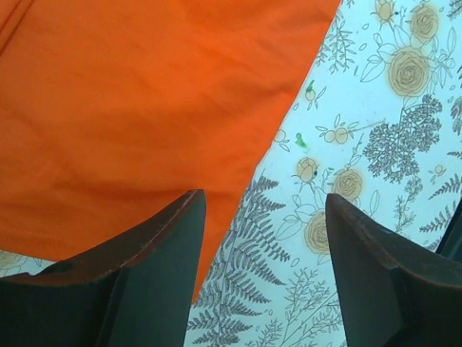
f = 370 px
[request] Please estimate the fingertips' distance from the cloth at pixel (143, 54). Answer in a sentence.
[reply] The distance separating the cloth at pixel (143, 54) from the fingertips is 5.9 inches.
